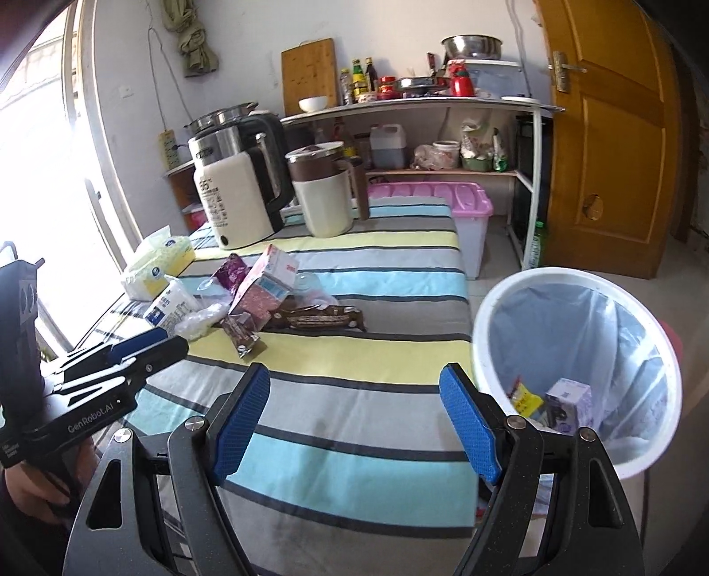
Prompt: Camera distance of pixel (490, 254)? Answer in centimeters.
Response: Depth: 119.3 cm.

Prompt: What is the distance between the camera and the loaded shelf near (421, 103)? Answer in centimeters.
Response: Maybe 75.2 cm.

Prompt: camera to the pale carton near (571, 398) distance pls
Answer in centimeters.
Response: The depth is 21.3 cm.

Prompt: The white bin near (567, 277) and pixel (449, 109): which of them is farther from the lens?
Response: Farther: pixel (449, 109)

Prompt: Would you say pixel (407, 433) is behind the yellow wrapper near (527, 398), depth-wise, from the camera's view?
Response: nope

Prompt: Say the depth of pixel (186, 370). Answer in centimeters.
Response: Its depth is about 23.9 cm.

